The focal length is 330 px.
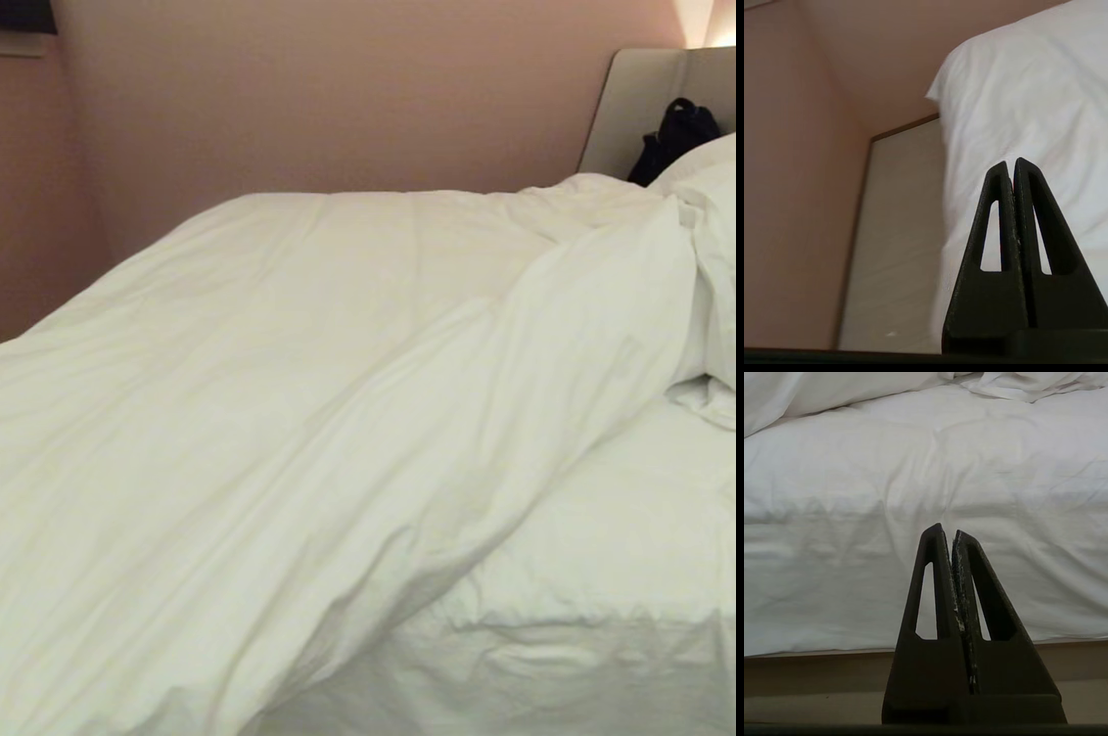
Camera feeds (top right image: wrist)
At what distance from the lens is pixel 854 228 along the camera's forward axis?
1539mm

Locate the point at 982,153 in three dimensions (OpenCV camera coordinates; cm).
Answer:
(13.2, -6.5, 74.3)

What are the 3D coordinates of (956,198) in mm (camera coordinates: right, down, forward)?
(67, 35, 706)

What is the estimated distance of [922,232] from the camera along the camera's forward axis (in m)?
1.368

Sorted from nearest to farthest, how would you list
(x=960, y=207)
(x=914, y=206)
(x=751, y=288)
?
(x=960, y=207) → (x=751, y=288) → (x=914, y=206)

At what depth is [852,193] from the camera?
1.621 meters

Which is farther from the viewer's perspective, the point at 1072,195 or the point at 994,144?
the point at 994,144

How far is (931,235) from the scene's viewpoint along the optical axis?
1.335 metres

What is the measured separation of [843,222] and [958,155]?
0.817m

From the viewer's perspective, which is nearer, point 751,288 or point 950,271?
point 950,271

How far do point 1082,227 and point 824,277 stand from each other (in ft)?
3.451

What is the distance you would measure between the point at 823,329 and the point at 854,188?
2.196ft

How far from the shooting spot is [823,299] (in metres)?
1.218

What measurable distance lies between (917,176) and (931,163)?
9.7 centimetres

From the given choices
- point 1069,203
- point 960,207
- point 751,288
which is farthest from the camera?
point 751,288

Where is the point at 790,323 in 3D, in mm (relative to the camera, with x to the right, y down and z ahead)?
(-398, 425, 1061)

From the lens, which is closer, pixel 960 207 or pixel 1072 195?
pixel 1072 195

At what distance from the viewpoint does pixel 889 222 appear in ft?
4.897

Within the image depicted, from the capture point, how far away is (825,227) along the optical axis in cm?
135.6

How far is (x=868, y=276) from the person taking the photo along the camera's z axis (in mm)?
1339

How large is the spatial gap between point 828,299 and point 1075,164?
1.024 meters

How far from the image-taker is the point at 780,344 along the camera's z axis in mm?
1005

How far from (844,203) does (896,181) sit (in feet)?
0.898
